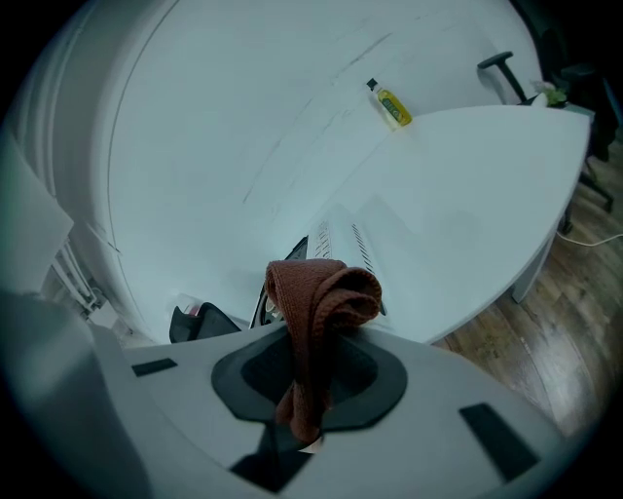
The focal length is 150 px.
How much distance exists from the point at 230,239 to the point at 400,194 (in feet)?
2.659

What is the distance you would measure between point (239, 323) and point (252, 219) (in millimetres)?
1129

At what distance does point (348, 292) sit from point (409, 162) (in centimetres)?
40.0

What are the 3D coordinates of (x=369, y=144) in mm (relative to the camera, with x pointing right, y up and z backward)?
(230, 430, -508)

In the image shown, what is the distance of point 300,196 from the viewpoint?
0.637 m

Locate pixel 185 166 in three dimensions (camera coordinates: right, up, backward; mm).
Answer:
(-612, 399, -516)

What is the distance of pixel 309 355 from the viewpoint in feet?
0.268

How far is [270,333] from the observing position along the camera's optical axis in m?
0.078

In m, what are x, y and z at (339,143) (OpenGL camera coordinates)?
(0.104, 0.422, -0.510)

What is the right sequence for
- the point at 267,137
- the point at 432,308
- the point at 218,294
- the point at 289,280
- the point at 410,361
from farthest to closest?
the point at 218,294 → the point at 267,137 → the point at 432,308 → the point at 289,280 → the point at 410,361

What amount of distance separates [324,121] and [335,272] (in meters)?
0.623

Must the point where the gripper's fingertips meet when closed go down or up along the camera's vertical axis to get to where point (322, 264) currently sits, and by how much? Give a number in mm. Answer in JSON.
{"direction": "up", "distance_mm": 42}

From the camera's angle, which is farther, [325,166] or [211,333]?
[211,333]

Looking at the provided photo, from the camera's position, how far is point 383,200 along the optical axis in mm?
329

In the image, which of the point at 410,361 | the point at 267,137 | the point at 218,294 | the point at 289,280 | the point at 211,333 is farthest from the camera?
the point at 218,294

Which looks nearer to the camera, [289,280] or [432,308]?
[289,280]

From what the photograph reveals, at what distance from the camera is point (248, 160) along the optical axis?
1.758ft

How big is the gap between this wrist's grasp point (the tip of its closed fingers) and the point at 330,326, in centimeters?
2.7

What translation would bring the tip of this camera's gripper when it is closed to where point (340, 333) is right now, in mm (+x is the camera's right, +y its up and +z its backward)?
(23, 2, 25)

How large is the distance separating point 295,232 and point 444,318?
0.686m

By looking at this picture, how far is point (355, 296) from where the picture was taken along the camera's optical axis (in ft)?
0.289

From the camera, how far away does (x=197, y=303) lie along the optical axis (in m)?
1.130

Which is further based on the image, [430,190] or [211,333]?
[211,333]

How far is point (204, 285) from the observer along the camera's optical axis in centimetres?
98.7

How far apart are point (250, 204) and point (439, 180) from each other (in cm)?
69.4

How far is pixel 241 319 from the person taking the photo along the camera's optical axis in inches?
49.93

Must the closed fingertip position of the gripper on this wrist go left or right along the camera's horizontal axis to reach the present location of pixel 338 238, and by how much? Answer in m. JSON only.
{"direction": "right", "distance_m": 0.044}
